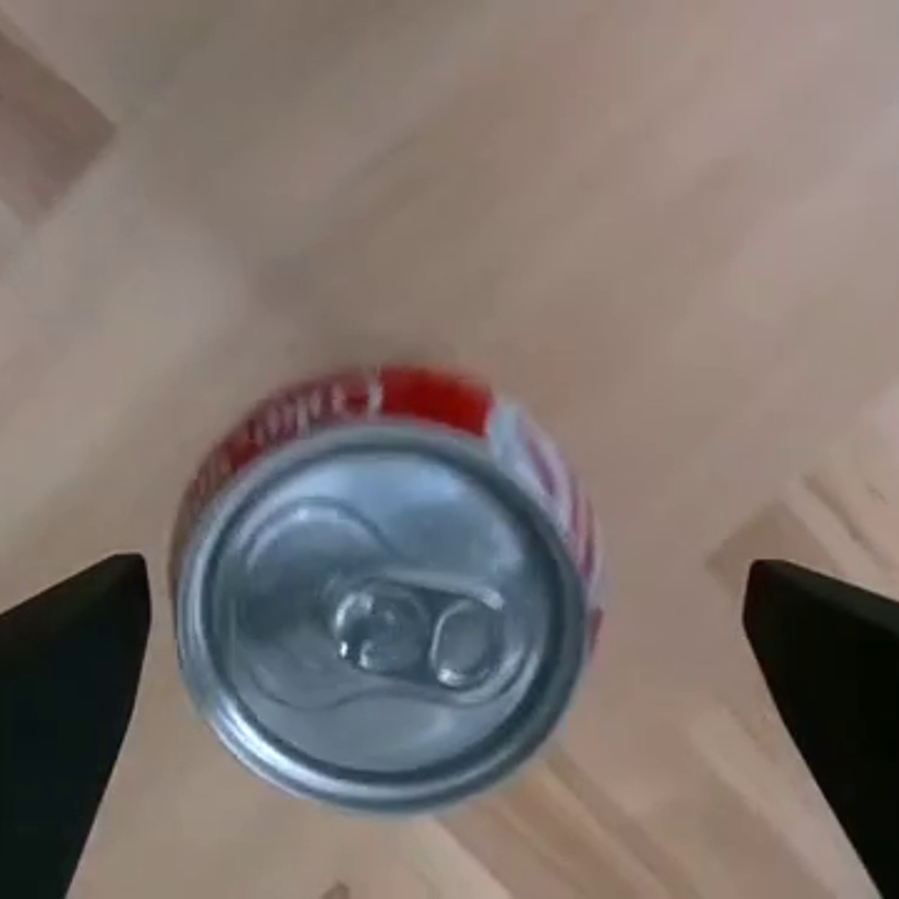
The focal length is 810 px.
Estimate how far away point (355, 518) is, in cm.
10.2
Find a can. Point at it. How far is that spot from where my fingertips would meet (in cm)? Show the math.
Where the fingertips would meet: at (469, 590), depth ≈ 10.9 cm
Can: at (385, 535), depth ≈ 10.2 cm
Forward = object depth - fingertip depth = 10.2 - 10.9 = -0.7 cm
Right of the fingertips ≈ -1.1 cm
Down from the fingertips ≈ -0.8 cm
Distance = sqrt(forward^2 + right^2 + down^2) = sqrt((-0.7)^2 + (-1.1)^2 + (-0.8)^2) = 1.5 cm
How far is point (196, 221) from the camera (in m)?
0.217
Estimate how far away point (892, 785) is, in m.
0.081
